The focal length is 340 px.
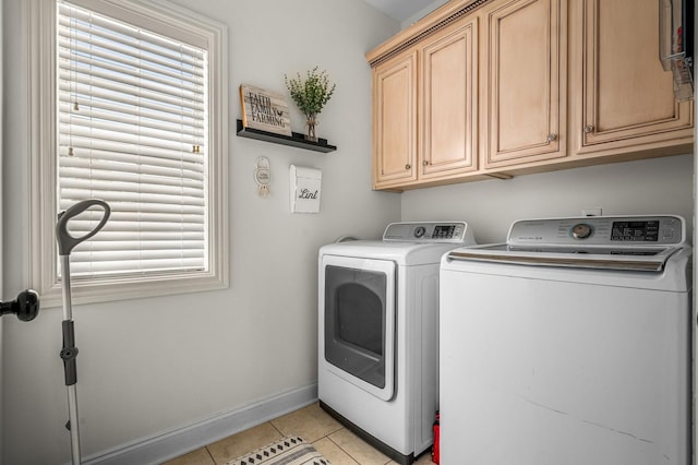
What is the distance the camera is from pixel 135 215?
167 centimetres

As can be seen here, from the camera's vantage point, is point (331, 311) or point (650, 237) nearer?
point (650, 237)

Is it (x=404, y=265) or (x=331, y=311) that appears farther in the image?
(x=331, y=311)

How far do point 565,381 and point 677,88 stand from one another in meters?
1.00

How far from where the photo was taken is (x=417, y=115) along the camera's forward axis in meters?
2.27

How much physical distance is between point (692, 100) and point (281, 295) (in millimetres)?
2108

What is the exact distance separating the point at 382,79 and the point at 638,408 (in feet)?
7.61

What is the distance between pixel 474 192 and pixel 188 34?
76.4 inches

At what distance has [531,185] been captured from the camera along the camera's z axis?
6.75 feet

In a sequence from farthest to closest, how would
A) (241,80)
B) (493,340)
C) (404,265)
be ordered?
(241,80) → (404,265) → (493,340)

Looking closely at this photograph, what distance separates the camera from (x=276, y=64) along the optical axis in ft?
6.97

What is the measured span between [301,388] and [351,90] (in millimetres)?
2097

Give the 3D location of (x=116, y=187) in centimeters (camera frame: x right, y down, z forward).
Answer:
(-110, -21, 162)

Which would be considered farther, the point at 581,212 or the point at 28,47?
the point at 581,212

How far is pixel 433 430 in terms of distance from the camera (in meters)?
1.78

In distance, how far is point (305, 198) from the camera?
2.22 meters

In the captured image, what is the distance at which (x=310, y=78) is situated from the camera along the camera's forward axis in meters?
2.27

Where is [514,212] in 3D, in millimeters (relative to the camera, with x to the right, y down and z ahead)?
(1027, -125, 2133)

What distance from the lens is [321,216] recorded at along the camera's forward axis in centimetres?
235

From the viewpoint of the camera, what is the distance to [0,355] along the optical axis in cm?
134

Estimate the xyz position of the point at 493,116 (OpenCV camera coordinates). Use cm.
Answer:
(78, -63, 186)

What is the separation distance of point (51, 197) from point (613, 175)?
8.64 ft

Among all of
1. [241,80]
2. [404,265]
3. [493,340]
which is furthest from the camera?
[241,80]
